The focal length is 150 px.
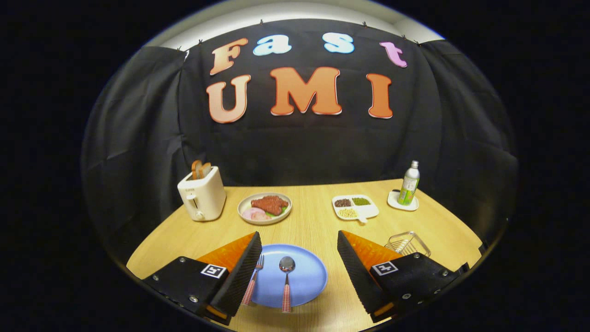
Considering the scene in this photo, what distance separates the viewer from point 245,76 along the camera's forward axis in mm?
622

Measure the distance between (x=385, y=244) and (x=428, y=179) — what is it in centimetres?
85.0

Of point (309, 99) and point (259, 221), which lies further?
point (309, 99)

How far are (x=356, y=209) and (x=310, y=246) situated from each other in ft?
0.736

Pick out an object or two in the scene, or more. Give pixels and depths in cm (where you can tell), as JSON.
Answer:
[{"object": "wire cutlery holder", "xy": [408, 243]}, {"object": "fork", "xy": [253, 281]}, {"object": "green bottle", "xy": [409, 183], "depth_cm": 42.5}, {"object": "spoon", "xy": [286, 282], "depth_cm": 22.8}, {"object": "blue plate", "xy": [304, 276], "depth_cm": 24.3}, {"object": "white divided dish", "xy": [355, 206], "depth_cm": 49.1}]

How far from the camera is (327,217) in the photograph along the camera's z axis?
474 mm

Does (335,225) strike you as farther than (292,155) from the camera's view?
No

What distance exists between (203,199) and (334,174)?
0.630 meters

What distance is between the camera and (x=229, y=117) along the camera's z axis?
0.716m

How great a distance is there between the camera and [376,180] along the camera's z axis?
79.5 centimetres

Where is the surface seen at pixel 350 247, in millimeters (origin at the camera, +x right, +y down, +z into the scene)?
(42, 71, 104)

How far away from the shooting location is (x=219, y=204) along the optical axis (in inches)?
19.34

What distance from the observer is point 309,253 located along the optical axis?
0.296 meters

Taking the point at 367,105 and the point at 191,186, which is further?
the point at 367,105

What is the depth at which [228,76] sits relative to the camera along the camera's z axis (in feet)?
2.037

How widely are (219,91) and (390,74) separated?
99.4cm

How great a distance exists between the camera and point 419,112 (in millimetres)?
623

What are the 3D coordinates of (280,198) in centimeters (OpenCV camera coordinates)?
(-6.9, 11.7, 56.4)
